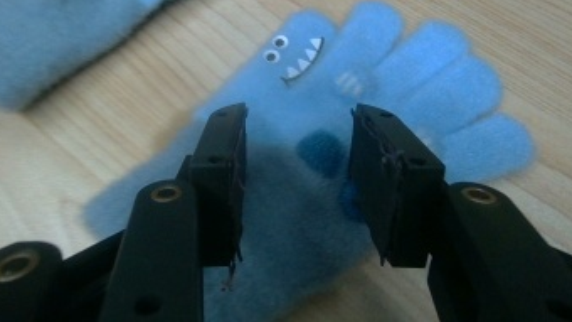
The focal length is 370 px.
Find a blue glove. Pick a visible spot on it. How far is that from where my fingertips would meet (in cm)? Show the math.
Where the fingertips would meet: at (292, 147), depth ≈ 11.2 cm
Blue glove: at (322, 69), depth ≈ 12.0 cm
Forward = object depth − fingertip depth = 12.0 − 11.2 = 0.8 cm
Right of the fingertips ≈ 1.0 cm
Down from the fingertips ≈ -2.5 cm
Distance = √(forward² + right² + down²) = √(0.8² + 1.0² + (-2.5)²) = 2.8 cm
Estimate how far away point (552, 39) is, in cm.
13.6
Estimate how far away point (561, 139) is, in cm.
12.1
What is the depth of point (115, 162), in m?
0.124
